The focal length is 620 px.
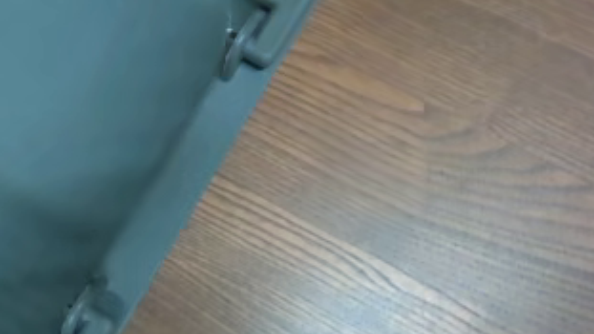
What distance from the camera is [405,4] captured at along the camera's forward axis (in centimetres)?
51.2

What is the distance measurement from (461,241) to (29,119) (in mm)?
328

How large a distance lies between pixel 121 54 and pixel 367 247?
0.231m

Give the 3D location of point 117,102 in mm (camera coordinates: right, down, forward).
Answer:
(-132, -48, 446)

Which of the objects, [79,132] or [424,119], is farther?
[424,119]

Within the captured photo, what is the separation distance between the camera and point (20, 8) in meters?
0.449

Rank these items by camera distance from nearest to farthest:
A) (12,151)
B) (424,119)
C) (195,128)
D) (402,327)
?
(195,128) < (12,151) < (402,327) < (424,119)

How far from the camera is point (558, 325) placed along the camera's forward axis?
470mm

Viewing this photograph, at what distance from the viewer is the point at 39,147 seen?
43.1 centimetres

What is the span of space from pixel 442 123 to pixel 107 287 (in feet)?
1.182

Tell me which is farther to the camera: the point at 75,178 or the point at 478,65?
the point at 478,65

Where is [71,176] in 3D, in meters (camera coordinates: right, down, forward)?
(-0.163, 0.006, 0.430)

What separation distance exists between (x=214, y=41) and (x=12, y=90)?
15.5 cm

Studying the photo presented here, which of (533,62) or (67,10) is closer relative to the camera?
(67,10)

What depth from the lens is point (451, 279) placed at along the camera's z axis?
46.9 cm

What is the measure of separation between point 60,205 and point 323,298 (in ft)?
0.663

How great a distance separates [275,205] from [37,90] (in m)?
0.197

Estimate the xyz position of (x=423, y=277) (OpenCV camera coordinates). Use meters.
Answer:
(0.088, 0.080, 0.467)

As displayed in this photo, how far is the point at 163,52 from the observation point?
0.458 m

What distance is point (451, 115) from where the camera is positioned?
49.6cm

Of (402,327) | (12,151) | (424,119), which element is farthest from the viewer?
(424,119)

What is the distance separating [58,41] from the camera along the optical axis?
44.9 cm

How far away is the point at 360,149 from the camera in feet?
1.583
